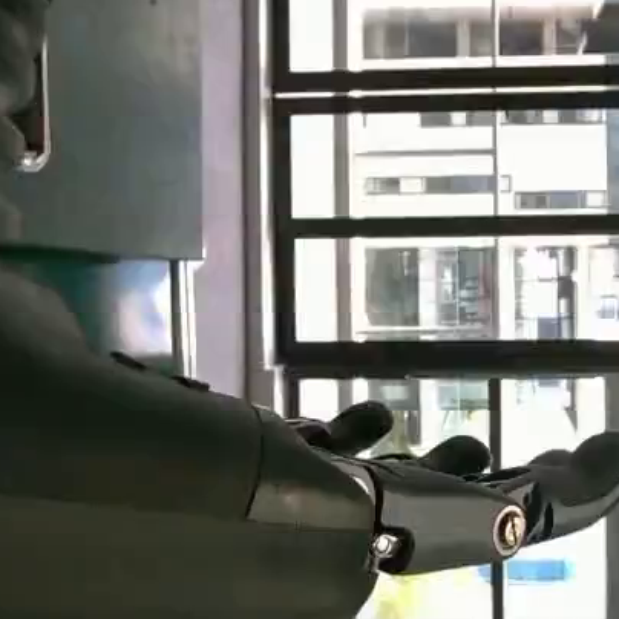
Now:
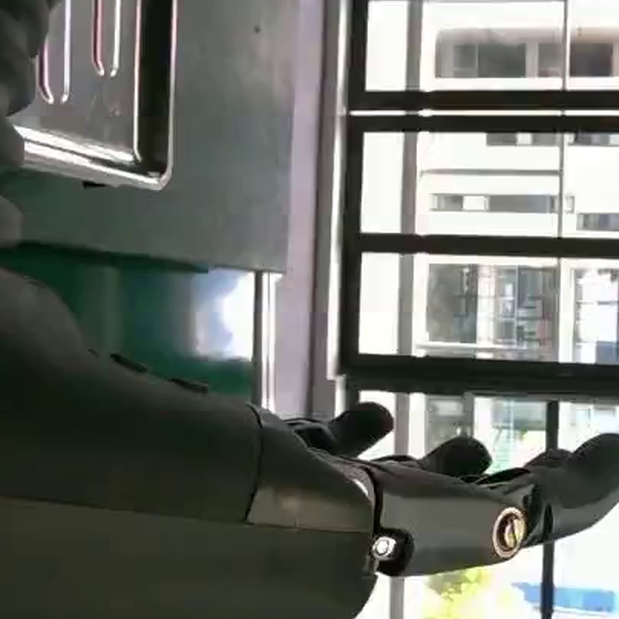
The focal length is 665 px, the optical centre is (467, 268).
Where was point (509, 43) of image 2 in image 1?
[439, 22]
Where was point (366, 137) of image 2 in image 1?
[294, 119]
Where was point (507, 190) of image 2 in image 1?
[443, 171]
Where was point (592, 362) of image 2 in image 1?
[534, 338]
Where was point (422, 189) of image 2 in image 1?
[355, 172]
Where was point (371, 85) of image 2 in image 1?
[296, 66]
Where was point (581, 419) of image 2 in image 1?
[526, 395]
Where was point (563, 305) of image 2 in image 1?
[503, 284]
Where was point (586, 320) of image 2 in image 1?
[526, 298]
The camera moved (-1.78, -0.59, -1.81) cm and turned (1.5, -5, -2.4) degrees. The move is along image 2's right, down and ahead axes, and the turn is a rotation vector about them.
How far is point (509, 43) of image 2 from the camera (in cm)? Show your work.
In image 1: (439, 22)
Lens distortion: small
Corrected for the turn = (439, 22) rotated by (-1.5, 5, 2.4) degrees = (507, 42)
Disparity in x = 507 - 509 = -2 px, too small to triangulate
Estimated depth ~ 355.2 cm
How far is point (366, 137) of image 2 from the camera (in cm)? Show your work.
In image 1: (294, 119)
Lens distortion: small
Corrected for the turn = (294, 119) rotated by (-1.5, 5, 2.4) degrees = (361, 134)
Disparity in x = 361 - 366 = -5 px, too small to triangulate
Estimated depth ~ 369.4 cm
